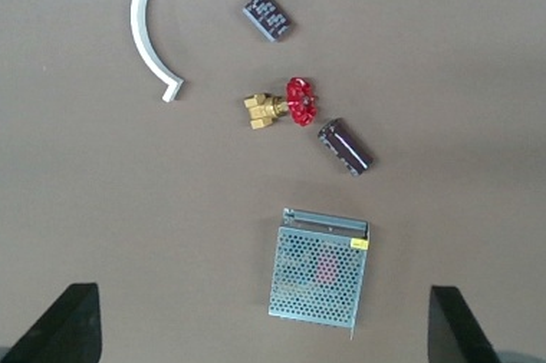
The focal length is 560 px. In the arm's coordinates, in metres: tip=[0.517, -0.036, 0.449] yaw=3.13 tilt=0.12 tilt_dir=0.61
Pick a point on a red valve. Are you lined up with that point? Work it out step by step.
Red valve: pixel (302, 104)
Going straight down, the gripper lands at: (330, 97)
Gap right in the image ≈ -0.028 m
Gap up in the image ≈ -0.001 m
Image right, in the arm's axes = (cos(yaw), sin(yaw)) = (cos(3.13), sin(3.13)) = (-1.000, 0.012)
Image up, in the arm's axes = (-sin(yaw), cos(yaw)) = (-0.012, -1.000)
Move = gap right × image right + gap up × image up = -0.028 × (-1.000, 0.012) + (-0.001) × (-0.012, -1.000) = (0.028, 0.001) m
New position = tip + move = (0.517, -0.036) + (0.028, 0.001) = (0.545, -0.035) m
Length of the move = √(0.028² + 0.001²) = 0.028 m
Lined up (within 0.02 m)? 0.028 ≥ 0.02, so no
